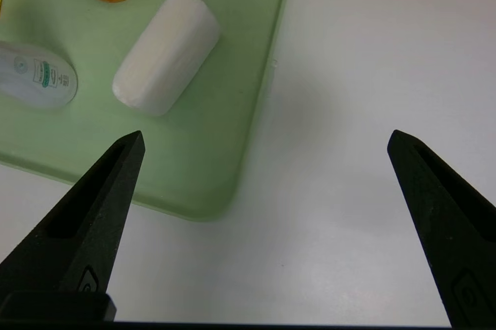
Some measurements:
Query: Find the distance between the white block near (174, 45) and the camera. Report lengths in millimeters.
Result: I'd estimate 206 mm.
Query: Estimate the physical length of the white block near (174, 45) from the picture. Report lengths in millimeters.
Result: 83 mm, roughly.
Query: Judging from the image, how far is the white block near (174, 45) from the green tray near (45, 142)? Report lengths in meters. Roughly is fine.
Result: Best guess: 0.17 m.
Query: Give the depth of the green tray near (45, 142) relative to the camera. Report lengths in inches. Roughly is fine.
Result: I'd estimate 11 in.
